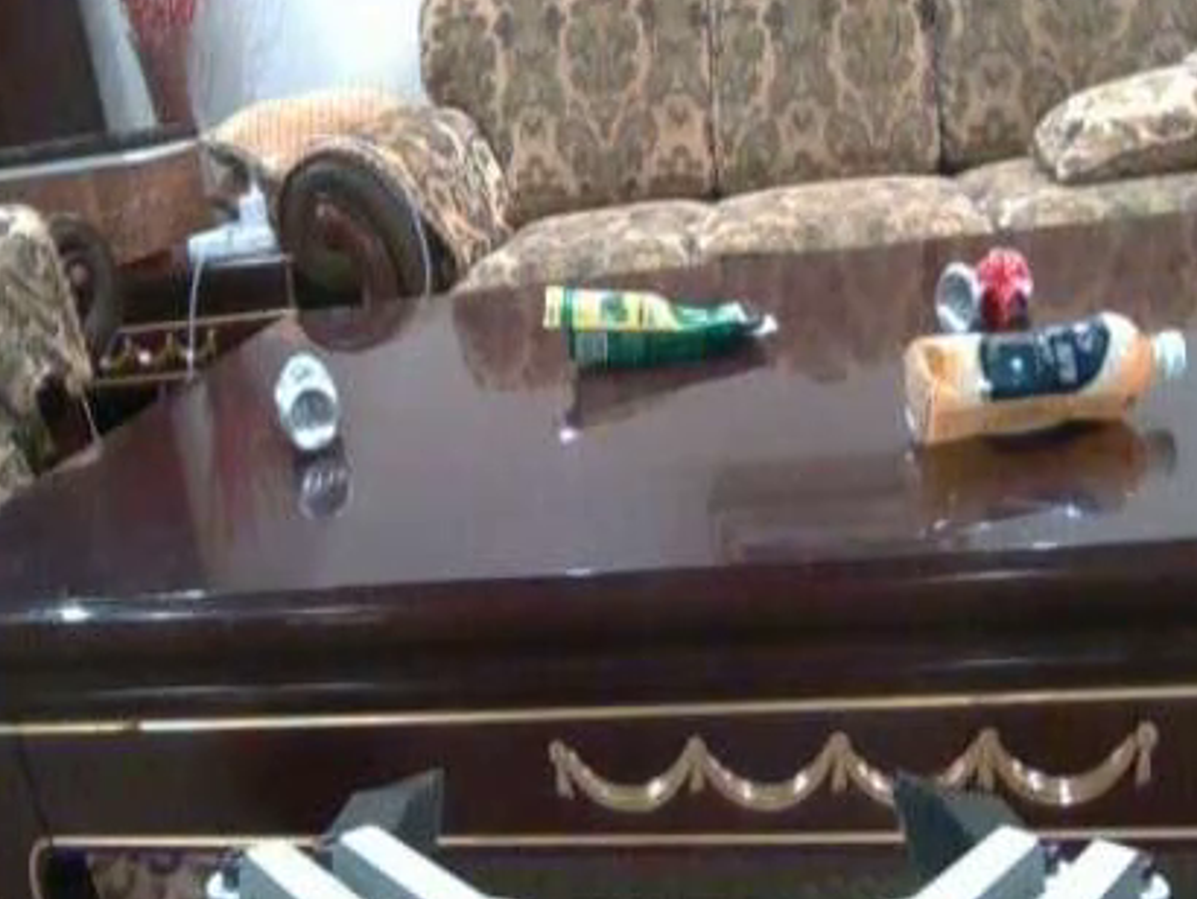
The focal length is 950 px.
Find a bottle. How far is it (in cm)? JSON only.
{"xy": [1011, 383], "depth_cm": 74.3}
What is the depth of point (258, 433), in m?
1.064
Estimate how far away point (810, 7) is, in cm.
223.9
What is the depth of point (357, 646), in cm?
76.1
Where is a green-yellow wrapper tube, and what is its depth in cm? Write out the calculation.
Pixel: (617, 328)
Opposite edges: (545, 324), (749, 339)
Size in pixels = sqrt((749 - 545)^2 + (339 - 324)^2) = 205 px
Physical size: about 23.4 cm
Distance from the camera = focal length * physical size / size in pixels = 950 * 23.4 / 205 = 108.4 cm
